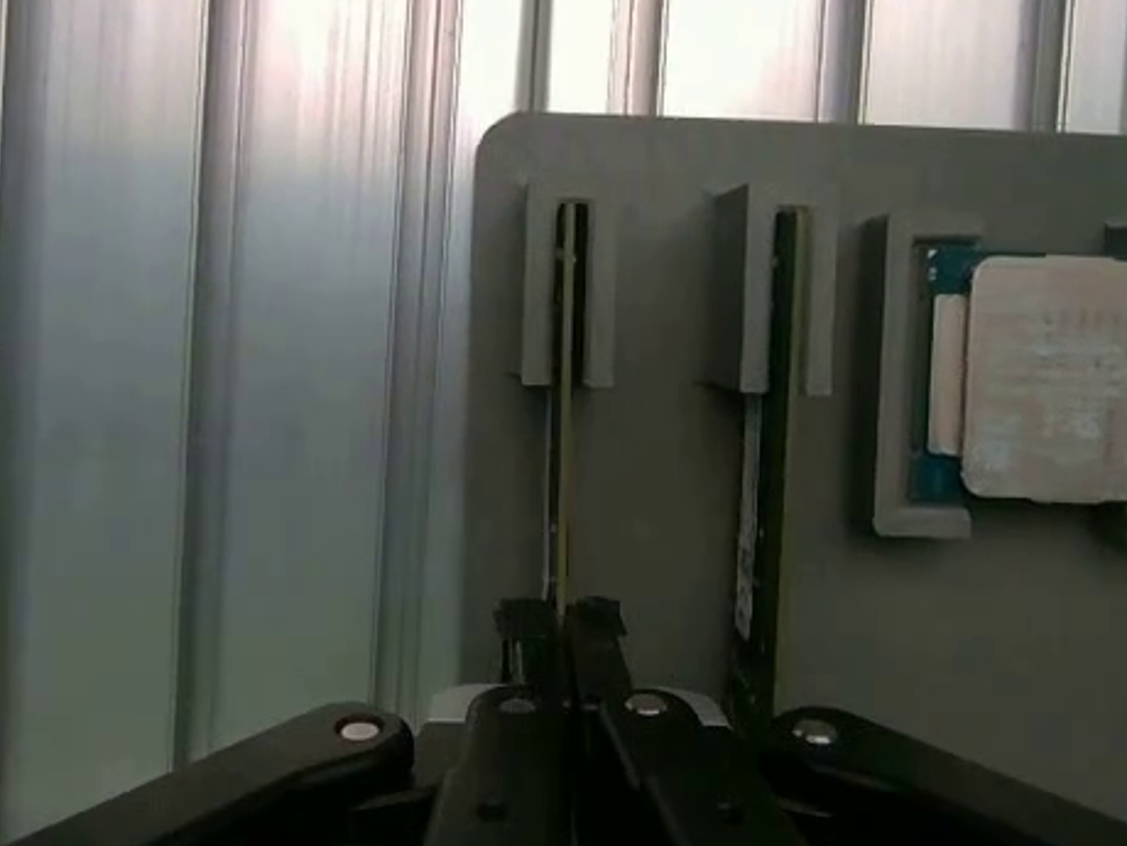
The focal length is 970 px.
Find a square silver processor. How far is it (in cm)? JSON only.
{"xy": [1079, 369], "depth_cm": 16.8}
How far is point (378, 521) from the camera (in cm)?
18.9
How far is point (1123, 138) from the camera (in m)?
0.182
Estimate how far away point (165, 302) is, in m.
0.188
